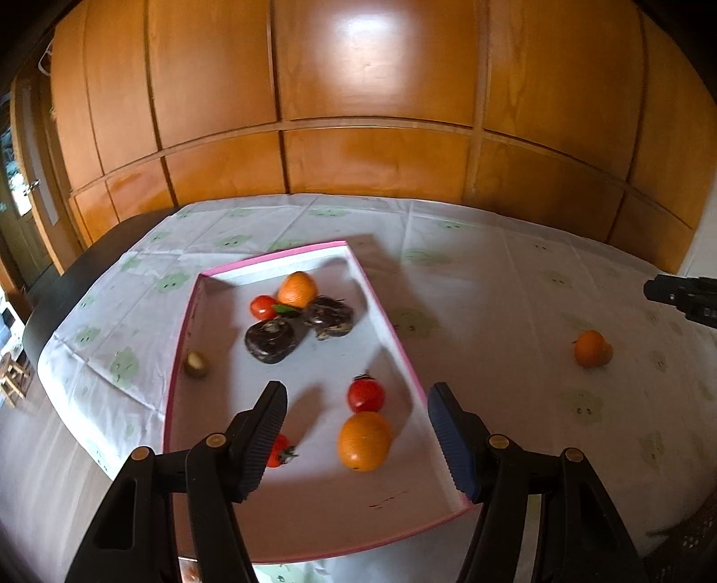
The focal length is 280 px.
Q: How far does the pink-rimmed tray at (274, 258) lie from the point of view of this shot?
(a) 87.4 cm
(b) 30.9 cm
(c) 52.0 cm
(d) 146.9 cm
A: (b)
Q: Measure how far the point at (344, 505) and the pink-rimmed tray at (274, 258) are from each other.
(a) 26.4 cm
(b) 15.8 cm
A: (a)
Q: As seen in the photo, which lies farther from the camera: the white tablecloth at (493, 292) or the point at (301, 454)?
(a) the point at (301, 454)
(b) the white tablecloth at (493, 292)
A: (b)
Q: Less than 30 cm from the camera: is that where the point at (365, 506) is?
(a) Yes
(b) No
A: (a)
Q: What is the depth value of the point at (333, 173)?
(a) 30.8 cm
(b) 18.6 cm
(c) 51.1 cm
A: (c)
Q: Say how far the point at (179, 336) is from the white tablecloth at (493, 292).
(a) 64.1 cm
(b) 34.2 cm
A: (b)
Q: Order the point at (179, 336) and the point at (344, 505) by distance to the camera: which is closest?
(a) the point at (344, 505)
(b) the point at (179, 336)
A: (a)
